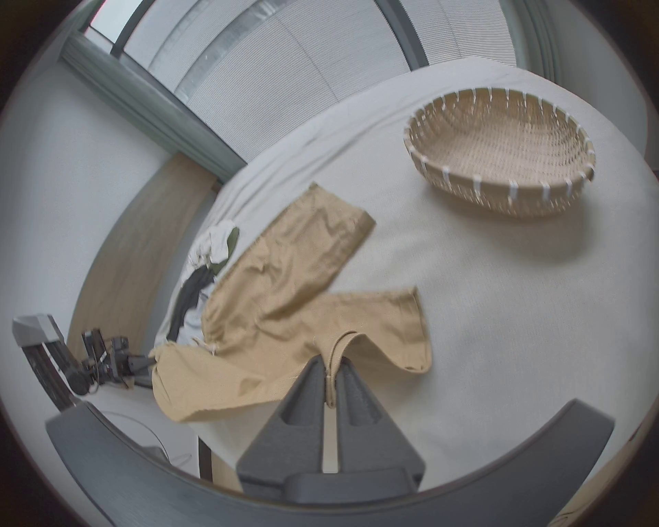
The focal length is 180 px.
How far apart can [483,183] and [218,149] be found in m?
1.490

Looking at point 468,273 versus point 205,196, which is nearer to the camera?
point 468,273

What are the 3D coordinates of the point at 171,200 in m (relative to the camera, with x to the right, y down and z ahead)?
(-1.014, -0.409, 0.879)

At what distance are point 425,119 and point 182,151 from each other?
5.076 ft

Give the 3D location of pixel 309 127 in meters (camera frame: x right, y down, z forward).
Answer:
(-0.097, -0.692, 0.766)

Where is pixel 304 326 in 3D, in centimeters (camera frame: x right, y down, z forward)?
(-3.5, 9.0, 24.9)

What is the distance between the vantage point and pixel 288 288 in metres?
0.286

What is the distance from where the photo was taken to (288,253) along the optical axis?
1.107ft

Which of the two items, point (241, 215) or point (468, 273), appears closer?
point (468, 273)

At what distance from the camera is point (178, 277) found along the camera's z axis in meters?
0.859

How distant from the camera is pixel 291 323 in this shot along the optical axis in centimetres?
26.1

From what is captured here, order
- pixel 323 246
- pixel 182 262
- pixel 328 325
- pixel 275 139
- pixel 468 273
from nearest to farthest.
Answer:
pixel 468 273 < pixel 328 325 < pixel 323 246 < pixel 182 262 < pixel 275 139

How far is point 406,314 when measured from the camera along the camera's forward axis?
0.589ft

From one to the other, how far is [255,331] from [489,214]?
1.244 feet

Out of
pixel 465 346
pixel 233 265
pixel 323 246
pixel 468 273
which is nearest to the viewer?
pixel 465 346

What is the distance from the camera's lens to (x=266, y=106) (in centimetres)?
87.6

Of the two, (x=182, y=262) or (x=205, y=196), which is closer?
(x=182, y=262)

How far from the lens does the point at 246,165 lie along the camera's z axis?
117.7 cm

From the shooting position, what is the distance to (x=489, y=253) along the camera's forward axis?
0.150 m

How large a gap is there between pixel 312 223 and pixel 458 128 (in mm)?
334

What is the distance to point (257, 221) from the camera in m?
0.516

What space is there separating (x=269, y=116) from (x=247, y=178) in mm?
502

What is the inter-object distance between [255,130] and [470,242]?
1394mm
